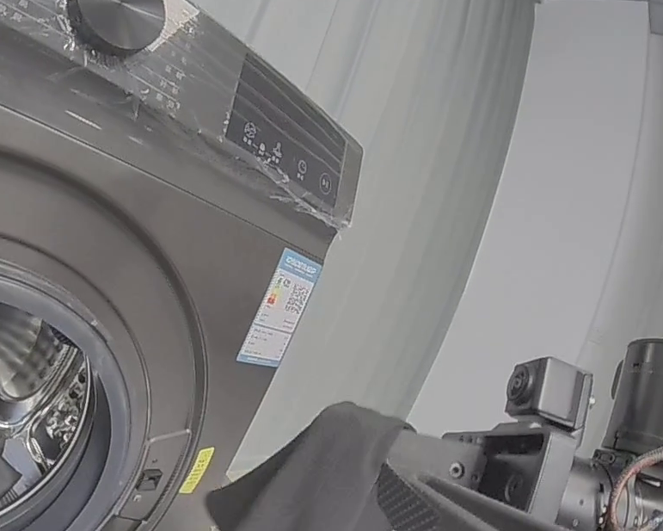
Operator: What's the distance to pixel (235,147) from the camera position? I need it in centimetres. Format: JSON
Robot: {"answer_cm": 31.2}
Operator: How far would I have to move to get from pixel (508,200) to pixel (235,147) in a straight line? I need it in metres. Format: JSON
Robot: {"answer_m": 2.588}
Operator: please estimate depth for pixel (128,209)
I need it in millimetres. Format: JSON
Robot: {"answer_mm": 266}
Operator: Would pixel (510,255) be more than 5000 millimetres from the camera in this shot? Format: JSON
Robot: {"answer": false}
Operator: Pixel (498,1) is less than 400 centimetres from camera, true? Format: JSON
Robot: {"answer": true}
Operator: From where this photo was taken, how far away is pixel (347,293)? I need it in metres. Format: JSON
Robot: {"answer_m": 1.589}
